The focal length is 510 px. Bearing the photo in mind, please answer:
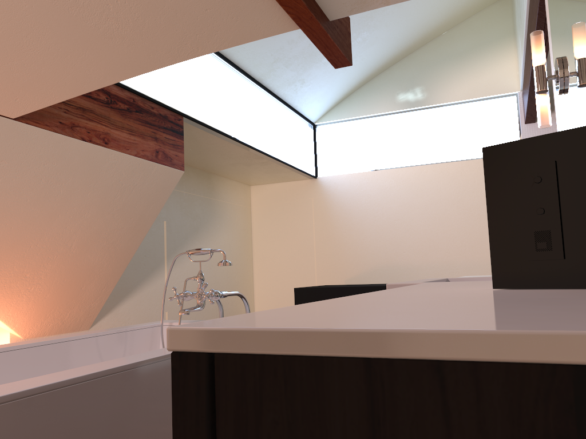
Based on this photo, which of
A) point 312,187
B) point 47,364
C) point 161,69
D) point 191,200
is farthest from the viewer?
point 312,187

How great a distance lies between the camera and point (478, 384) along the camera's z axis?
0.62 feet

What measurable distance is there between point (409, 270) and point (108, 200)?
3.13 meters

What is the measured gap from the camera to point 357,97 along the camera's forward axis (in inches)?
212

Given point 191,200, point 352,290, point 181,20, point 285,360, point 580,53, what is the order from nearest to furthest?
1. point 285,360
2. point 580,53
3. point 181,20
4. point 352,290
5. point 191,200

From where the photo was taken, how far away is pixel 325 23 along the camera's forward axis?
96.7 inches

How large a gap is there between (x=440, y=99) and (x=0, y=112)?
4.09 meters

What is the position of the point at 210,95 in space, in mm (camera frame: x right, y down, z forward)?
(-596, -1039, 3655)

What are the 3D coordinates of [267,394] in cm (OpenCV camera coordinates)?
(-1, 7, 22)

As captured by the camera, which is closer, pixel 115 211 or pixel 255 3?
pixel 255 3

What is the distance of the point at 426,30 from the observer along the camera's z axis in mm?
4902

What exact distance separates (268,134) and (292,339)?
4.40 metres

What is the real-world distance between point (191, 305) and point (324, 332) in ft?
14.6

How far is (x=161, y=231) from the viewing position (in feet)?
13.8

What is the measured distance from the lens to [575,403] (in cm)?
18

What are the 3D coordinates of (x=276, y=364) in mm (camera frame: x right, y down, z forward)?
(-7, 55, 221)

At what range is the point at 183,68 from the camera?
3.38 m

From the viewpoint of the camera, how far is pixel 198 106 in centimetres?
349

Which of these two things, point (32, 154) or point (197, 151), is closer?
point (32, 154)

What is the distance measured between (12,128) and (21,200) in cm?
38

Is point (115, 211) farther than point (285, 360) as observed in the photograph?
Yes

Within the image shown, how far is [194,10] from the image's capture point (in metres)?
2.07

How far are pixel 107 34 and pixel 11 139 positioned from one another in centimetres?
62
